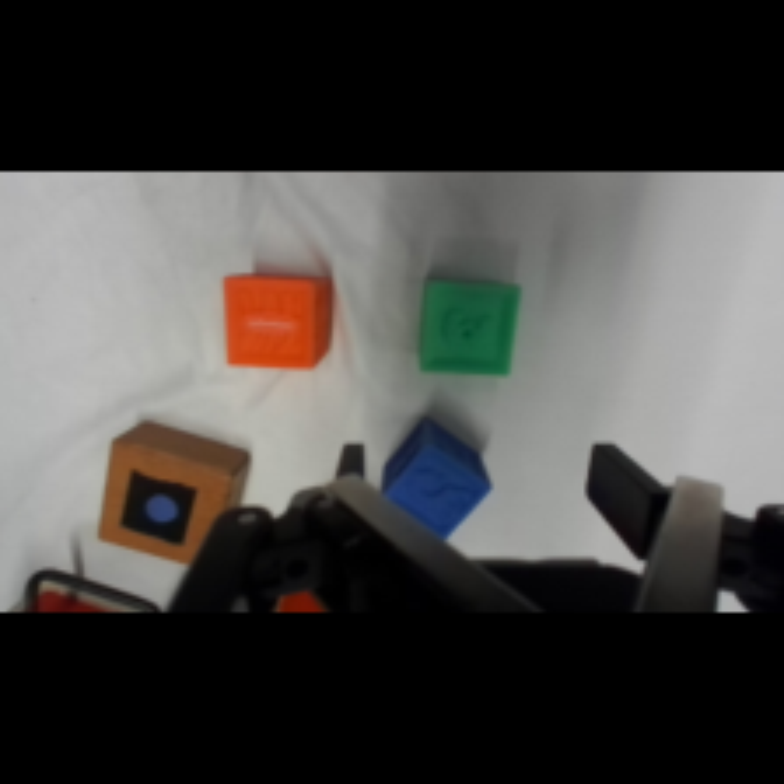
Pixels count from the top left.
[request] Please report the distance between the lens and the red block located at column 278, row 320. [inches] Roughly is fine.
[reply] 10 inches, roughly.
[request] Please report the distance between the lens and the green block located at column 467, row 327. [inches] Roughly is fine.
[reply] 10 inches, roughly.
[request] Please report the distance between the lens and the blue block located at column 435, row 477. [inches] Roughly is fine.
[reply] 11 inches, roughly.
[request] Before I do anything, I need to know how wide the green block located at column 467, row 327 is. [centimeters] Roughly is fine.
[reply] My estimate is 6 centimeters.
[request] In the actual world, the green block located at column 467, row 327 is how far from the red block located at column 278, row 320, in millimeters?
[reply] Around 115 millimeters, point to point.
